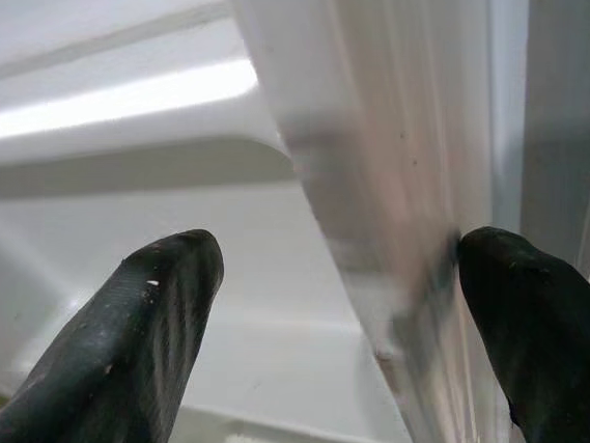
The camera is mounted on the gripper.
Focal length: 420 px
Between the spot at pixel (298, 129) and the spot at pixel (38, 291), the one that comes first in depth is the spot at pixel (298, 129).
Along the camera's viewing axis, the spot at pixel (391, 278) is 8.4cm out.
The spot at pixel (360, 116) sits 6.8cm from the camera.
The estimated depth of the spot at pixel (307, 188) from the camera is 7.6cm.
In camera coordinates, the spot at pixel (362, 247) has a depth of 7.9cm.
